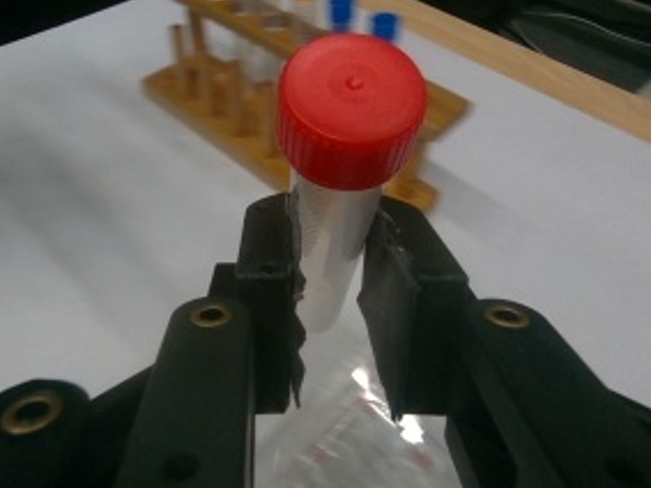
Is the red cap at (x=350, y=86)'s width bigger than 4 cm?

No

